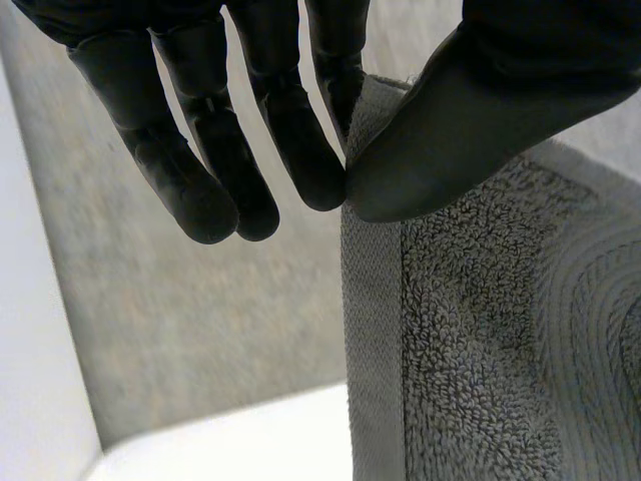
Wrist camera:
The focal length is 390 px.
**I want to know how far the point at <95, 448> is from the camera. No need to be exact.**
Roughly 60 centimetres.

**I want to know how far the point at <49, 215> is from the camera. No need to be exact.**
Roughly 61 centimetres.

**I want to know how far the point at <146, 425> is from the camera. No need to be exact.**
Roughly 64 centimetres.

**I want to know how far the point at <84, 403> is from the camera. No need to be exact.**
Roughly 60 centimetres.

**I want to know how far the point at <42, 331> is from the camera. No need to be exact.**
Roughly 54 centimetres.

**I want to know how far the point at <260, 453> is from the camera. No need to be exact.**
Roughly 52 centimetres.

